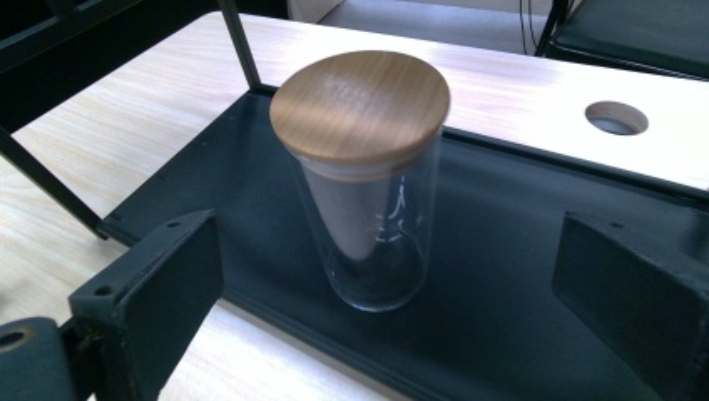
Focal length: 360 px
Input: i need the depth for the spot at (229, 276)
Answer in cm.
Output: 24.0 cm
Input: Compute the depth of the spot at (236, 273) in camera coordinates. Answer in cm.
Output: 24.1 cm
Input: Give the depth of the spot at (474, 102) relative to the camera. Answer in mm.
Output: 351 mm
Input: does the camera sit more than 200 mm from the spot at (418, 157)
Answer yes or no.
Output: No
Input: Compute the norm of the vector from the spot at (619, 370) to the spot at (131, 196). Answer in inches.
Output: 13.5 in
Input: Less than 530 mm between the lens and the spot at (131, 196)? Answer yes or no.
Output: Yes
